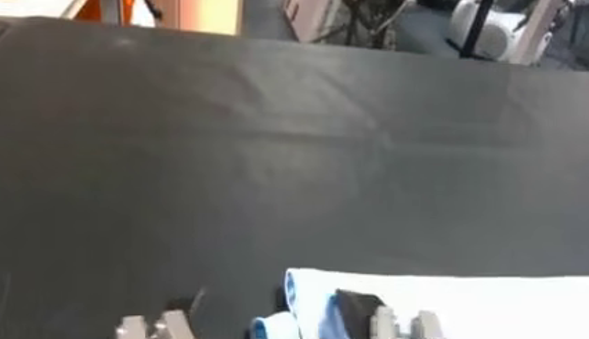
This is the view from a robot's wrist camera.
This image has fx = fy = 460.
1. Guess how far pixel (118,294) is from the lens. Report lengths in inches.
8.8 inches.
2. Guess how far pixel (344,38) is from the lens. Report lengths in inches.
94.6 inches.
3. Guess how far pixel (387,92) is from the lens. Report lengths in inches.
17.8 inches.
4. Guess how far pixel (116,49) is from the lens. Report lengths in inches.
17.3 inches.
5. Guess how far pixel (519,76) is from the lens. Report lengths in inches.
20.8 inches.
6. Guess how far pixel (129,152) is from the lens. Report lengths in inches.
12.4 inches.
